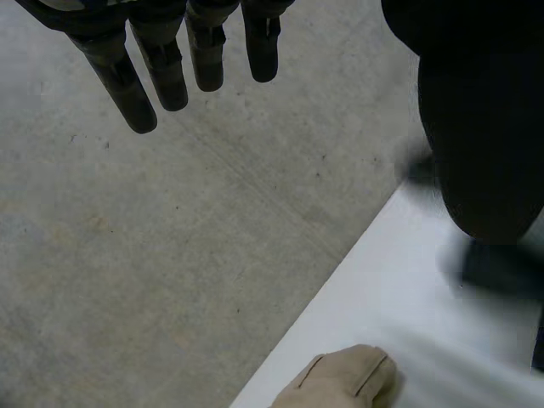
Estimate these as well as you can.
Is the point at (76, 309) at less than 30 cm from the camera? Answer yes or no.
no
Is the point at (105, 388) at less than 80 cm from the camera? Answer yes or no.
yes
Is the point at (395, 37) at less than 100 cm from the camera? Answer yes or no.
yes
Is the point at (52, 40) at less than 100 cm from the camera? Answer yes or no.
yes
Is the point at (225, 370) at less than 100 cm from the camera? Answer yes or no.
yes
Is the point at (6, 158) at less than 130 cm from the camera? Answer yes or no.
yes
